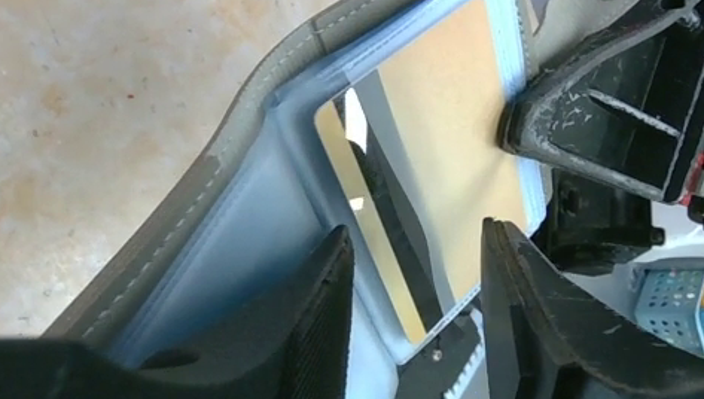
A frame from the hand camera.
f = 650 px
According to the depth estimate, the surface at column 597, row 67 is 186 mm from the camera.
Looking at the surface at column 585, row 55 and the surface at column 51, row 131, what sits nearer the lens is the surface at column 585, row 55.
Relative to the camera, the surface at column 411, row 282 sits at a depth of 171 mm.
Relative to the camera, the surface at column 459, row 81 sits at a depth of 156 mm.
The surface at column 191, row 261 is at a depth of 117 mm.
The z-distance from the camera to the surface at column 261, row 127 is 128 mm.
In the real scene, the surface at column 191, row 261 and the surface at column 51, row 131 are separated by 231 mm, point to point.
